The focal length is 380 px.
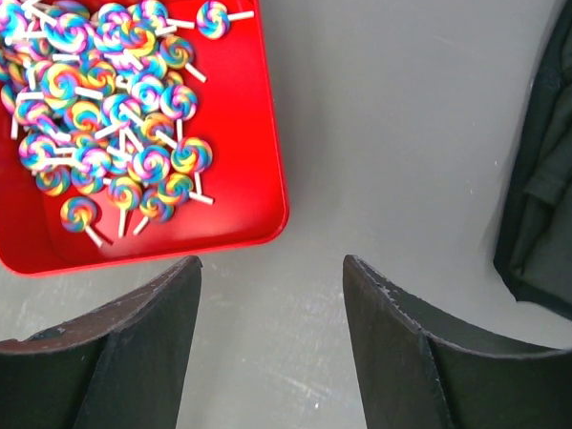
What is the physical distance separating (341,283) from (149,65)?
21.3cm

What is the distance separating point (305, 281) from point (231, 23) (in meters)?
0.20

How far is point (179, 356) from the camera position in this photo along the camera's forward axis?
11.0cm

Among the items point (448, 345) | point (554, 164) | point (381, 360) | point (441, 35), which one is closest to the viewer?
point (448, 345)

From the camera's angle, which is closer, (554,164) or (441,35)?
(554,164)

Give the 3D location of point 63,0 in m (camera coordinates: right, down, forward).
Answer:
(-0.151, -0.145, 0.248)

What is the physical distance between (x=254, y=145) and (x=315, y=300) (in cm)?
12.8

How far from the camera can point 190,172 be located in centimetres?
27.1

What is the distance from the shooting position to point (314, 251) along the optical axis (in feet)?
0.95

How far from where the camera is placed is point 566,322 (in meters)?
0.29

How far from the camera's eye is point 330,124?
0.933 ft

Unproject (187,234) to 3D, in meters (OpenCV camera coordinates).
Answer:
(-0.075, 0.015, 0.284)

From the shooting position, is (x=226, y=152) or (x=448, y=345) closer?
(x=448, y=345)

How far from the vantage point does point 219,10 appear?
0.27 metres

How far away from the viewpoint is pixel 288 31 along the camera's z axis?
0.922 feet

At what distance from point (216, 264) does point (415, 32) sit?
0.765 ft

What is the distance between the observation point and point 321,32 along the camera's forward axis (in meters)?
0.28

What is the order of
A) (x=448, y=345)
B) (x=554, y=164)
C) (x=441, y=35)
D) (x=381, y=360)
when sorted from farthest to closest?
(x=441, y=35) > (x=554, y=164) > (x=381, y=360) > (x=448, y=345)

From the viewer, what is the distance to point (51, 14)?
0.24m

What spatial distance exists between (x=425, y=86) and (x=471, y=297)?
0.17 meters

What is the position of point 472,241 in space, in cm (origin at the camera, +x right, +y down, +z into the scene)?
(14.4, 2.1, 29.0)

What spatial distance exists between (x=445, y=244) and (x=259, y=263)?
14.4 cm
